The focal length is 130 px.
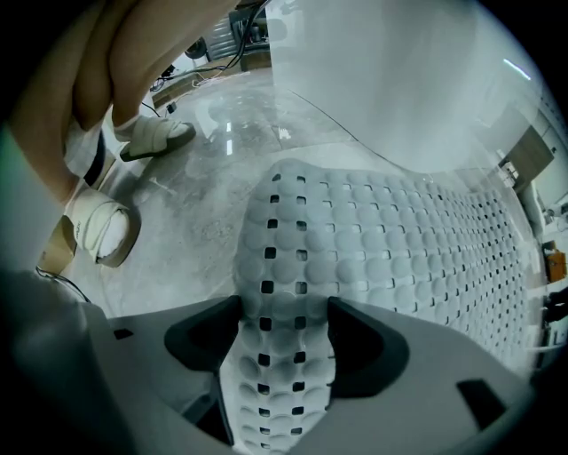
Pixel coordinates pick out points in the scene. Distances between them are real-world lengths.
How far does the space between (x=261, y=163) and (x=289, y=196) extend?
84mm

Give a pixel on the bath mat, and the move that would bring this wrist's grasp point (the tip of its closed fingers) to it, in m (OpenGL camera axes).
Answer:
(400, 259), offset (0.127, 0.024, -0.004)

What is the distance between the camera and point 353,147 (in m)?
0.190

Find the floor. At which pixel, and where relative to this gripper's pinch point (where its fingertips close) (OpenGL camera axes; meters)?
[195, 213], offset (-0.108, 0.075, -0.047)

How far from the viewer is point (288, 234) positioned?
0.432 feet

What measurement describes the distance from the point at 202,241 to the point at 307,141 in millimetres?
218

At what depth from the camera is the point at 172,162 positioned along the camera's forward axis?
8.71 inches

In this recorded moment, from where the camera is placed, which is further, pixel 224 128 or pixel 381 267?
pixel 224 128

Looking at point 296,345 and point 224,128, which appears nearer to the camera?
point 296,345

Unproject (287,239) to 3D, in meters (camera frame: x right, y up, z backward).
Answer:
(0.003, -0.009, -0.131)

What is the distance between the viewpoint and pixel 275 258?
0.103 metres

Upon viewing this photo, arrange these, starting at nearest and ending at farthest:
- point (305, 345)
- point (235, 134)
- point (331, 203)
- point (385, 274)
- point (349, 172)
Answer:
point (305, 345) → point (385, 274) → point (331, 203) → point (349, 172) → point (235, 134)

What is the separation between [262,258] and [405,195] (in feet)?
0.651

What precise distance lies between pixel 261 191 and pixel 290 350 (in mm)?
153

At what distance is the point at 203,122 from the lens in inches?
11.68

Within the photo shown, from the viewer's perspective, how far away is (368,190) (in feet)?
0.483

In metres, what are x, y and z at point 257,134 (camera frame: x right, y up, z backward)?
(-0.051, 0.183, -0.221)

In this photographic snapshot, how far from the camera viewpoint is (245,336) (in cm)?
8.4

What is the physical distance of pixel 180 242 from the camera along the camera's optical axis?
138mm
